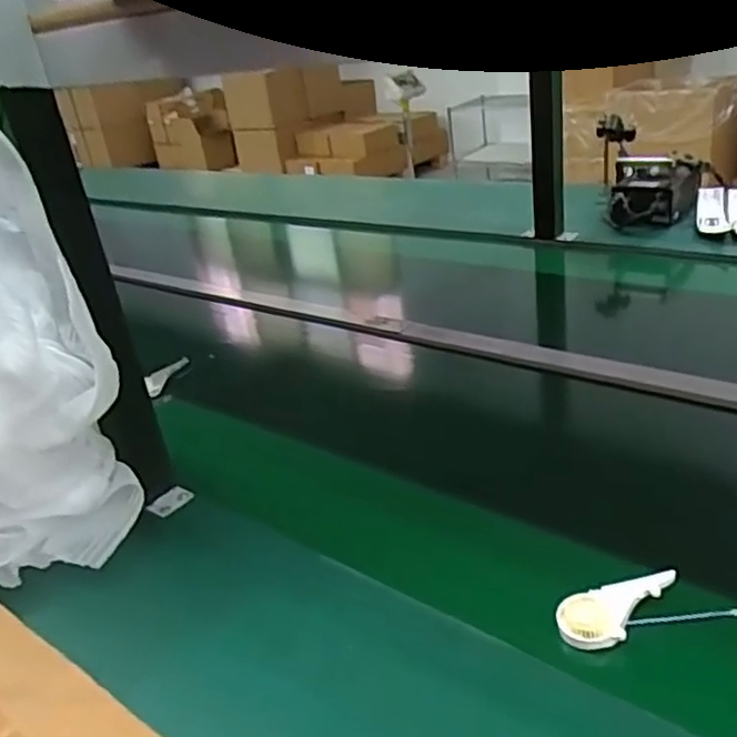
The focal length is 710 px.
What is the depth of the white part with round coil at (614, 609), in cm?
53.3
